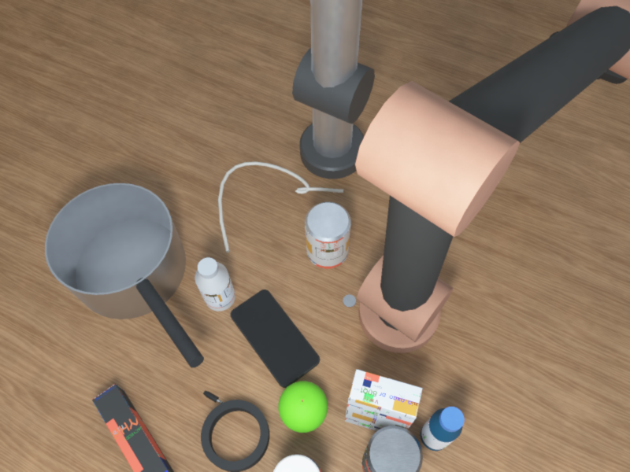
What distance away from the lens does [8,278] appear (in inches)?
39.51

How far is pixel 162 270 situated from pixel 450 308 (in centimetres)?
47.5

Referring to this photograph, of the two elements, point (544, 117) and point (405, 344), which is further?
point (405, 344)

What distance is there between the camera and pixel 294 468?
0.73 m

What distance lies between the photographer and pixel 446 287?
2.769 ft

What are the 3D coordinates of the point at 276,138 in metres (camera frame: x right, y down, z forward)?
(-0.077, -0.192, 1.139)

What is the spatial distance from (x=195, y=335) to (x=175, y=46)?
667 mm

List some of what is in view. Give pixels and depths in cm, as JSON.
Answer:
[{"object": "box", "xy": [381, 402], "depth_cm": 73.5}, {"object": "pot", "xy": [119, 254], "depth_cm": 101.9}]

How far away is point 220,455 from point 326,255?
35.0cm

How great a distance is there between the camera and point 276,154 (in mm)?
1121

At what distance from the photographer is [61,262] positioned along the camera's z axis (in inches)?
37.28

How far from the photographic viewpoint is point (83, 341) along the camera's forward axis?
0.95 metres

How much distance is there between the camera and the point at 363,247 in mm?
1023

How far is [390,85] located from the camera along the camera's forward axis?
1201 millimetres

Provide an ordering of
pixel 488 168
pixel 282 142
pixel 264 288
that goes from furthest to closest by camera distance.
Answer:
pixel 282 142, pixel 264 288, pixel 488 168

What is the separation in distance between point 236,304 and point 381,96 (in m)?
0.53

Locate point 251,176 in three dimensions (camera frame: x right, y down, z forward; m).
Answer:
(-0.121, -0.113, 1.098)

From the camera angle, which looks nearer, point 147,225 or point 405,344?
point 405,344
